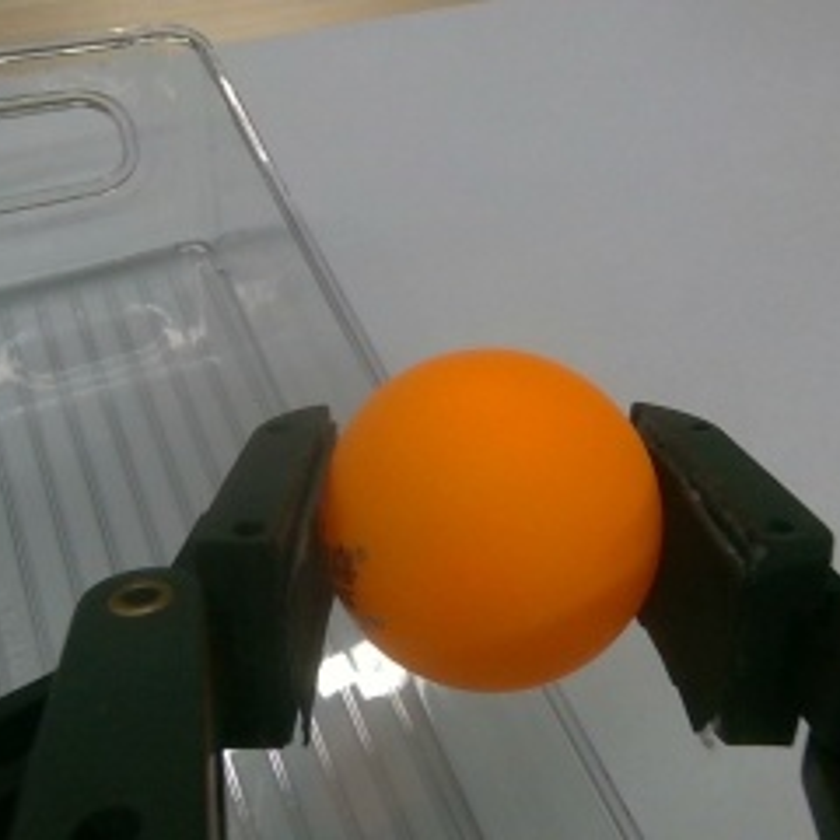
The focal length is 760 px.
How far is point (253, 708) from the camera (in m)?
0.07
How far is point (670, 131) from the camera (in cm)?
31.8
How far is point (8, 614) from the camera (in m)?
0.18
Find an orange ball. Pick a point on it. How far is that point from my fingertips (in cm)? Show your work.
Where the fingertips would meet: at (471, 471), depth ≈ 11.4 cm
Orange ball: at (491, 516), depth ≈ 6.5 cm
Forward = object depth − fingertip depth = 6.5 − 11.4 = -4.9 cm
Right of the fingertips ≈ -0.2 cm
Down from the fingertips ≈ 0.1 cm
Straight-line distance = √(forward² + right² + down²) = √((-4.9)² + (-0.2)² + 0.1²) = 4.9 cm
